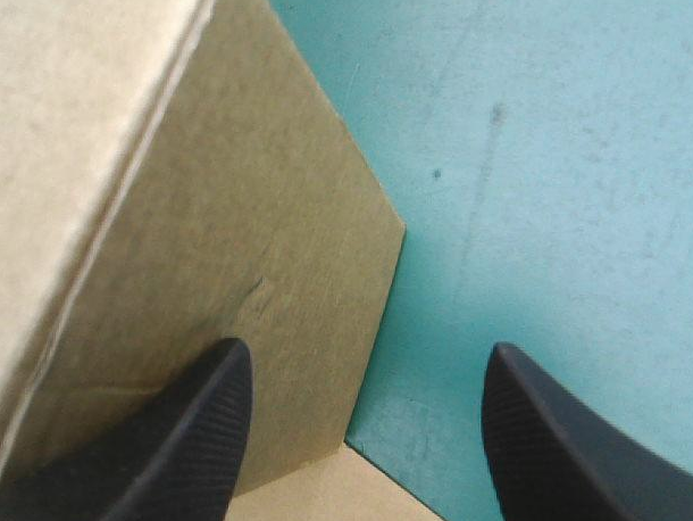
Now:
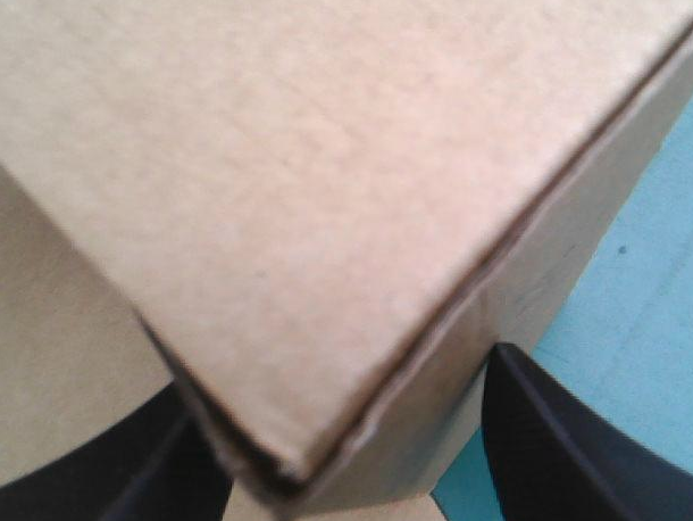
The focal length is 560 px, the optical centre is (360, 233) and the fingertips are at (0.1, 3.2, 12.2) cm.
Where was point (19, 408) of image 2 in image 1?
out of view
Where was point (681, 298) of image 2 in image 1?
[497, 198]
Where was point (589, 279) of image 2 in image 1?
[419, 210]
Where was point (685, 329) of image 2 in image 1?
[509, 223]
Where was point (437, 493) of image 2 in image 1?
[354, 441]
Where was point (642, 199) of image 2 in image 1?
[439, 121]
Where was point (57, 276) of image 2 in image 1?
out of view
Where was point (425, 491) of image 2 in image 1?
[339, 444]
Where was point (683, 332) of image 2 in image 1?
[508, 227]
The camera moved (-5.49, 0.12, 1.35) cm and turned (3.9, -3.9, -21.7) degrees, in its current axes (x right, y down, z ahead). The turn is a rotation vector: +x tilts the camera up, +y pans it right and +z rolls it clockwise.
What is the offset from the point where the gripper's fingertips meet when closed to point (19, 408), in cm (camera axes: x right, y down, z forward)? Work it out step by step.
In image 1: out of view, so can't triangulate
Estimated depth ~ 27.5 cm
Right of the camera ~ -16.5 cm
Down from the camera ~ 8.5 cm
Offset = (right, down, depth) - fingertips = (-16.5, 8.5, 27.5) - (0.1, 3.2, 12.2) = (-16.6, 5.3, 15.3) cm
Between the fingers? no
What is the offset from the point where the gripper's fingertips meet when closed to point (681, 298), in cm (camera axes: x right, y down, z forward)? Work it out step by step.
In image 1: (497, 198)
Lens distortion: small
Without the rotation = (497, 198) rotated by (-3.9, 3.9, 21.7) degrees = (534, 296)
Shift in x = 534 - 681 = -147 px
Pixels from centre = 534 - 360 = 174 px
Depth = (focal length * move right - pixels from centre * move ahead) / shift = (560 * (-5.49) - 174 * 1.35) / (-147) = (-3074.4 - 234.9) / (-147) = -3309.3 / (-147) = 22.5 cm
Right of the camera = (x - centre x) * depth / focal length = (681 - 360) * 22.5 / 560 = 12.9 cm
Down from the camera = (y - centre y) * depth / focal length = (298 - 233) * 22.5 / 560 = 2.6 cm
Offset = (right, down, depth) - fingertips = (12.9, 2.6, 22.5) - (0.1, 3.2, 12.2) = (12.8, -0.6, 10.3) cm
Between the fingers? no
